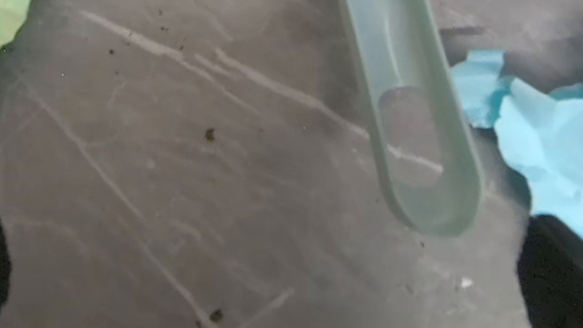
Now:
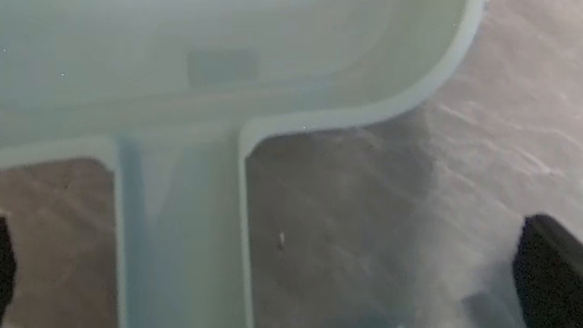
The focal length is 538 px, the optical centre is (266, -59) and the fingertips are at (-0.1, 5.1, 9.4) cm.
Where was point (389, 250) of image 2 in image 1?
[485, 11]
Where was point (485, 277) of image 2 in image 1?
[557, 28]
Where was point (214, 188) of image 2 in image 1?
out of view
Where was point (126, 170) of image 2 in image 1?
out of view
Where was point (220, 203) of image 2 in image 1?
out of view
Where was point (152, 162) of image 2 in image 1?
out of view
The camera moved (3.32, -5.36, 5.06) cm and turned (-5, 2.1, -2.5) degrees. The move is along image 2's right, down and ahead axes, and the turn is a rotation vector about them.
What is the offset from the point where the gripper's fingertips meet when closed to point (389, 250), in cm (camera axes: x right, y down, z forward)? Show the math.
Same point in image 1: (485, 11)
Lens distortion: small
Without the rotation = (485, 11) rotated by (5, -2.1, 2.5) degrees = (459, -28)
Parallax in y = -28 - 250 = -278 px
Pixels from centre = -28 - (-59) = 31 px
Depth = (focal length * move down - pixels from centre * move ahead) / parallax = (538 * (-5.36) - 31 * 5.06) / (-278) = (-2883.68 - 156.86) / (-278) = -3040.54 / (-278) = 10.9 cm
Right of the camera ~ 2.5 cm
Down from the camera ~ 5.8 cm
From the fingertips = (right, down, depth) - fingertips = (2.5, 5.8, 10.9) - (-0.1, 5.1, 9.4) = (2.6, 0.7, 1.5) cm
Between the fingers? maybe
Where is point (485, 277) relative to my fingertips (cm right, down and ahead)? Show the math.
Same point in image 1: (557, 28)
Lens distortion: small
Without the rotation = (557, 28) rotated by (5, -2.1, 2.5) degrees = (526, -9)
Parallax in y = -9 - 277 = -286 px
Pixels from centre = -9 - (-59) = 50 px
Depth = (focal length * move down - pixels from centre * move ahead) / parallax = (538 * (-5.36) - 50 * 5.06) / (-286) = (-2883.68 - 253) / (-286) = -3136.68 / (-286) = 11.0 cm
Right of the camera ~ 4.5 cm
Down from the camera ~ 6.5 cm
From the fingertips = (right, down, depth) - fingertips = (4.5, 6.5, 11.0) - (-0.1, 5.1, 9.4) = (4.6, 1.4, 1.6) cm
Between the fingers? no
